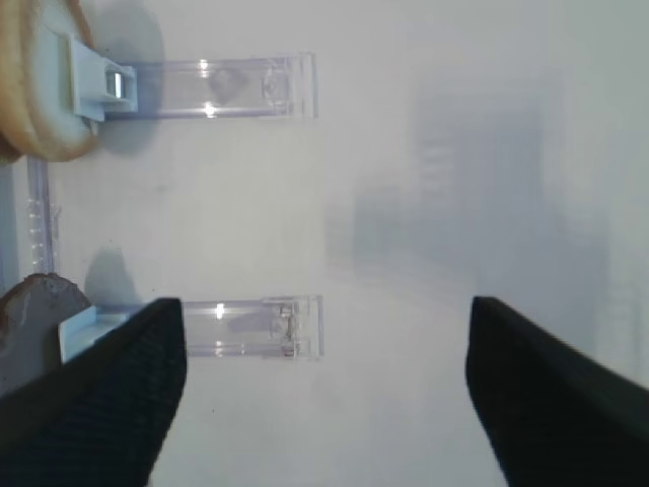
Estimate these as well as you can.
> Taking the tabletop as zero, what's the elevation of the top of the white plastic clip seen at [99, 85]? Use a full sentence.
The top of the white plastic clip seen at [99, 85] is 4.6 cm above the tabletop.
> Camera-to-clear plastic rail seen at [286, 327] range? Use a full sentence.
The distance between the lens and the clear plastic rail seen at [286, 327] is 31.4 cm.
